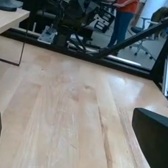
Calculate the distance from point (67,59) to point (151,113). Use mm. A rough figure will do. about 628 mm
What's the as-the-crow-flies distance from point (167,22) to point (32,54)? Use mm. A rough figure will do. about 449 mm
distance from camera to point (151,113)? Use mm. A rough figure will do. about 102 mm
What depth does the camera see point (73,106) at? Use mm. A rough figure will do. about 465 mm
